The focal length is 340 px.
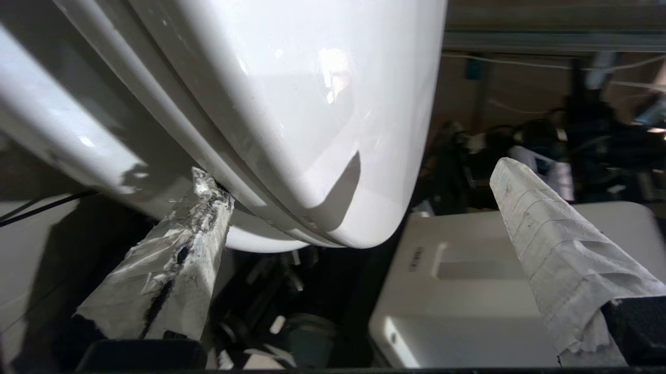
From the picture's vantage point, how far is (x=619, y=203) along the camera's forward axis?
1.106 ft

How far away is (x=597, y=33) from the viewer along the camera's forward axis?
90.7 cm

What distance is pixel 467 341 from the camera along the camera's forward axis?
1.081 feet

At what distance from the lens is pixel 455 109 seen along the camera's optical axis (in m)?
1.188

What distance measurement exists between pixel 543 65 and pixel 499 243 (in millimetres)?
899

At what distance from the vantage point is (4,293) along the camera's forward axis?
0.415 metres

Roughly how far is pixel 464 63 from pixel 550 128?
621 millimetres

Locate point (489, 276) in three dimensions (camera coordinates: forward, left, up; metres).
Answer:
(0.341, -0.158, -0.085)

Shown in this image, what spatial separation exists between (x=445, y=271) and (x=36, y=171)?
1.668 feet

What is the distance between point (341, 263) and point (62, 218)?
0.388 m

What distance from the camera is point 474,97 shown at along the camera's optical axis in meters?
1.140

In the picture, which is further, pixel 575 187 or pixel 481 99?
pixel 481 99

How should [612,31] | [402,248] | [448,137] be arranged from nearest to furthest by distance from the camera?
[402,248] → [448,137] → [612,31]

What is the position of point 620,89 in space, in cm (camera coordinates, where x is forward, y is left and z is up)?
(103.9, -89.3, 32.2)

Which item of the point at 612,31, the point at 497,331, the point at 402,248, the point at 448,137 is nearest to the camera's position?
the point at 497,331

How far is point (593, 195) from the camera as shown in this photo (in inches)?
21.80

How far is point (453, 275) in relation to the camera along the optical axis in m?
0.362

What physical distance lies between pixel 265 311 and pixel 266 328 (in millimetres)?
30

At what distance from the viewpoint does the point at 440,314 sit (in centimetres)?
32.6

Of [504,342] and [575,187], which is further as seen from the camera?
[575,187]

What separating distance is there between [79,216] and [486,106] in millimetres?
1153

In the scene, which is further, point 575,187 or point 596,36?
point 596,36

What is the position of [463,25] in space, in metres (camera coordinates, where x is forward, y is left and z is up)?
(1.053, -0.409, 0.526)
